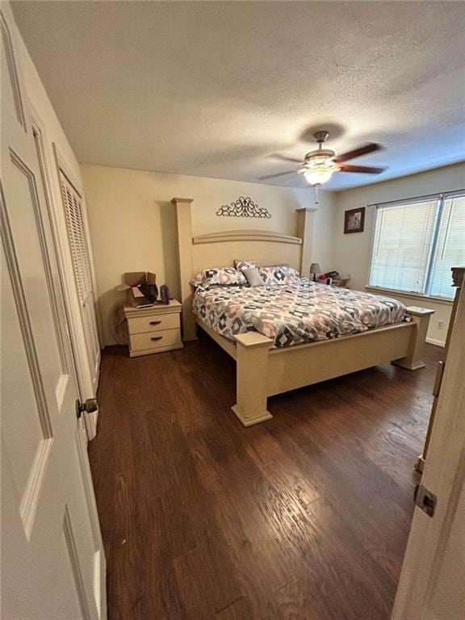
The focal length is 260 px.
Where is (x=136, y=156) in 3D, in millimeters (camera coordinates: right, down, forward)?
(-1044, -1665, 2812)

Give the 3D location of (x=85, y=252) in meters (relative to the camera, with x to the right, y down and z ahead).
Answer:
(-1.56, -0.62, 2.77)

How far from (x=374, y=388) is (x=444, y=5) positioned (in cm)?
247

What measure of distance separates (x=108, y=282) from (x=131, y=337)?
865 mm

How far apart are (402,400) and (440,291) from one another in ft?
6.78

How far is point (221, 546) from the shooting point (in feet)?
3.89

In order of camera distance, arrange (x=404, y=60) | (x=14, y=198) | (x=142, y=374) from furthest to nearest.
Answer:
(x=142, y=374), (x=404, y=60), (x=14, y=198)

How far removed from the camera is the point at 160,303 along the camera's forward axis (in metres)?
3.29

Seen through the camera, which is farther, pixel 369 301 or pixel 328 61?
pixel 369 301

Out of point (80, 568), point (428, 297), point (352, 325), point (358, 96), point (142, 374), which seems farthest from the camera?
point (428, 297)

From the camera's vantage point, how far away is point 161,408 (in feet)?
7.16

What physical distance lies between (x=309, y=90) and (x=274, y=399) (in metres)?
2.30

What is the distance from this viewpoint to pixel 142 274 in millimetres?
3523

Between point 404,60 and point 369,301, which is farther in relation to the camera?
point 369,301

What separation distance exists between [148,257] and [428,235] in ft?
12.5

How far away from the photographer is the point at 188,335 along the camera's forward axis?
12.2ft

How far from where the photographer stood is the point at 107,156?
2.81 meters

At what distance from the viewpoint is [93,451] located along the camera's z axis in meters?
1.72

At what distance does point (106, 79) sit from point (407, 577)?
2.52 m

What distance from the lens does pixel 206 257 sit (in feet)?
12.3

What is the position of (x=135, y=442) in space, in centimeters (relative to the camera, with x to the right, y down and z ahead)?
(-68, 92, 180)

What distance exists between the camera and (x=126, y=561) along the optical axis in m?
1.13

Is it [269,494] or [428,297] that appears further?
[428,297]
